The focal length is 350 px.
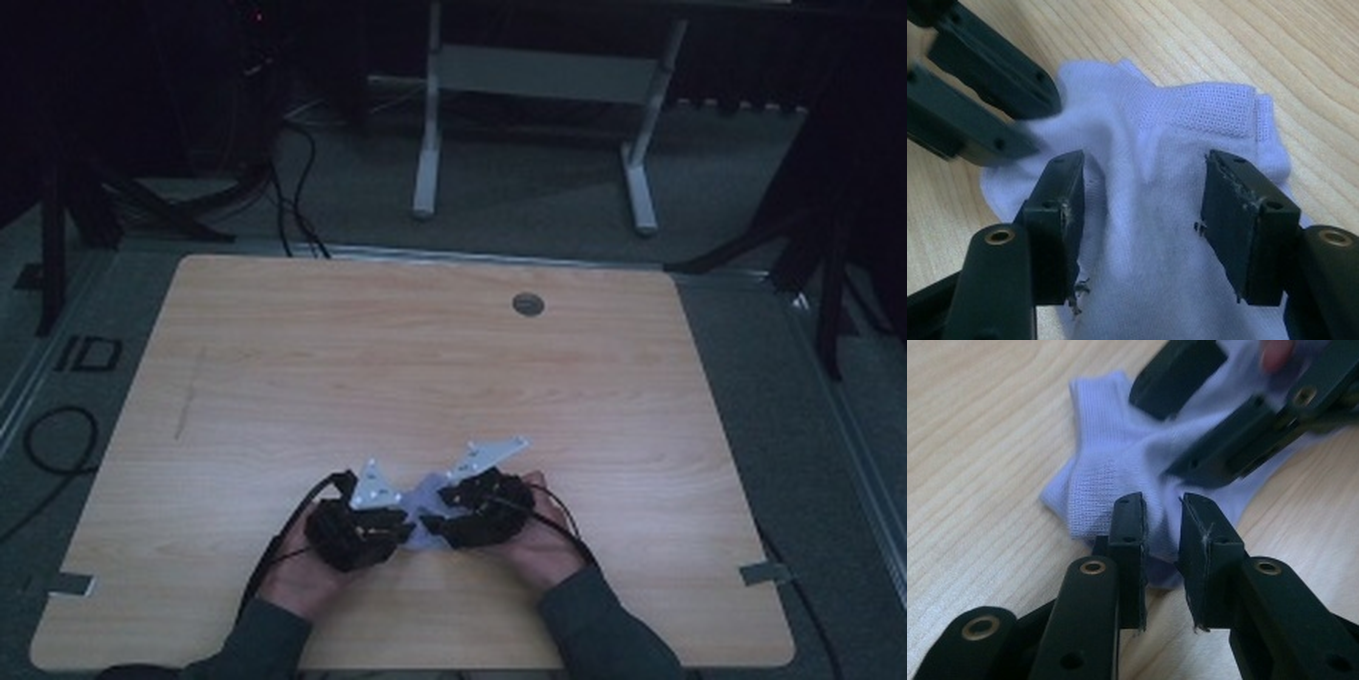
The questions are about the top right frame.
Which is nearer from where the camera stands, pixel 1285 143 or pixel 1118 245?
pixel 1118 245

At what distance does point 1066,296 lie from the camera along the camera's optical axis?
0.072 m

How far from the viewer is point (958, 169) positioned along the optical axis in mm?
126

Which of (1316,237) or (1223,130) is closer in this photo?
(1316,237)

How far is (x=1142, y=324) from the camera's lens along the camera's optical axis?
0.084m

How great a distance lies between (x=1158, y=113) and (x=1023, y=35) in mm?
88

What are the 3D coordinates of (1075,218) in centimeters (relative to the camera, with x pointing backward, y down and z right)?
(-7.7, 1.1, -1.3)

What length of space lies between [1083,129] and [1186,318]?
56mm

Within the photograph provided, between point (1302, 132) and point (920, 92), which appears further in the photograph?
point (1302, 132)

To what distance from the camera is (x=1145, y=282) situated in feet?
0.280

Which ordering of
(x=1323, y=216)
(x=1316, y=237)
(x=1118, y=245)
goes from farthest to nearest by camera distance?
(x=1323, y=216) → (x=1118, y=245) → (x=1316, y=237)

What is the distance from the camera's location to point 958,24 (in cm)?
9.3

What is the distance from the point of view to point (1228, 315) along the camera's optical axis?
8.8 centimetres

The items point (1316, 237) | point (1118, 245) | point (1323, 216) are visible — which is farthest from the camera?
point (1323, 216)

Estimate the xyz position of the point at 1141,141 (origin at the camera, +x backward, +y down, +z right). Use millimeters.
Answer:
(-96, -8, 2)

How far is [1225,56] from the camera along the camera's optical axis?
13.8cm

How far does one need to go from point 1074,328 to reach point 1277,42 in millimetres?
127

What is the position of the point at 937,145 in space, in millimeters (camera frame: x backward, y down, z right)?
(-91, -7, -53)

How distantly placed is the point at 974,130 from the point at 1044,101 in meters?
0.024

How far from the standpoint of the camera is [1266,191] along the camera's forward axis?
0.072 meters

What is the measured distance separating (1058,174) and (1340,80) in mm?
111

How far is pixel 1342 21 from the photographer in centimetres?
14.1

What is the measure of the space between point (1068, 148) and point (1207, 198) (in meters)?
0.040
